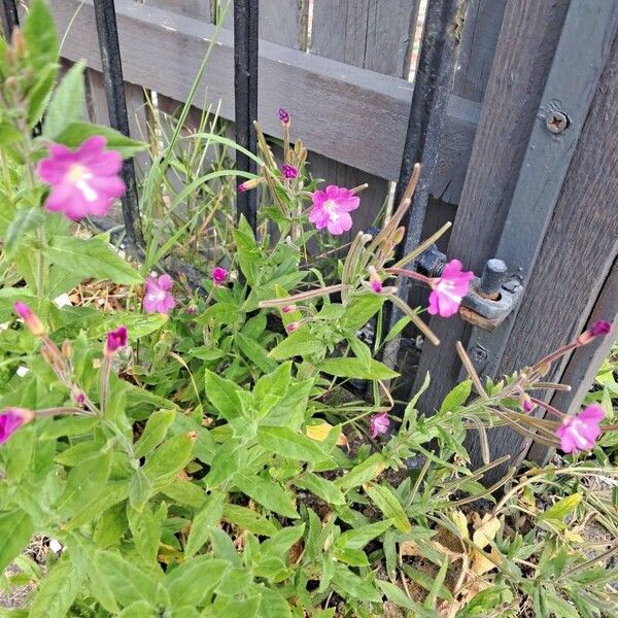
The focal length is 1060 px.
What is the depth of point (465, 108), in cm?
72.8
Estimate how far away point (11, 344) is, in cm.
59.9
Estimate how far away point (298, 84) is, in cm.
83.2
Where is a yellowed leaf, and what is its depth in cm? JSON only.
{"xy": [323, 433], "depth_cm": 77.2}
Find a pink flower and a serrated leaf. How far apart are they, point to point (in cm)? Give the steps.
Pink flower: pixel (82, 178), depth ≈ 46.4 cm
Serrated leaf: pixel (106, 132), depth ≈ 48.3 cm
Difference across the image ≈ 2.4 cm
Depth difference = 48.3 - 46.4 = 1.9 cm
Distance = √(difference across the image² + depth difference²) = √(2.4² + 1.9²) = 3.1 cm
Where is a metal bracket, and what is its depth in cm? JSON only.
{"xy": [482, 289], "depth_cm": 70.0}
